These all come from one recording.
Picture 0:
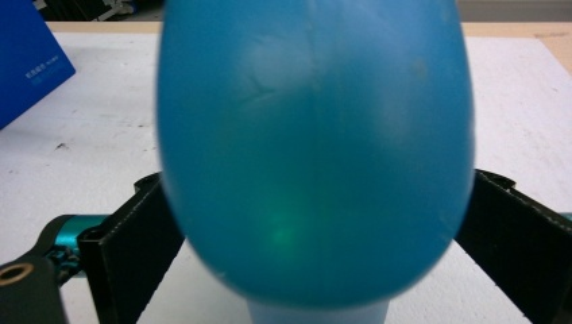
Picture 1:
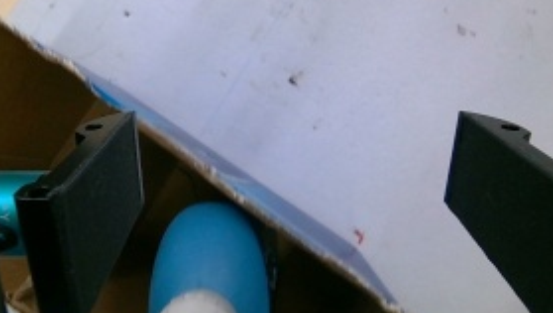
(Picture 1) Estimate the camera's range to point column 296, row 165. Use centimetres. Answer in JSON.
{"result_cm": 35.1}
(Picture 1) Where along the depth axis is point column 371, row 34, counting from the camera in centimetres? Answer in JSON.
{"result_cm": 35.5}
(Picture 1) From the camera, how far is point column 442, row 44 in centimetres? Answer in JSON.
{"result_cm": 35.4}
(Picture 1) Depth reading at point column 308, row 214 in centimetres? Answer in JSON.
{"result_cm": 34.9}
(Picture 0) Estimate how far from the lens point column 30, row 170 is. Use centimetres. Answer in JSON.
{"result_cm": 26.3}
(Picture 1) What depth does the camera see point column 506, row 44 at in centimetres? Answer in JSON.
{"result_cm": 35.3}
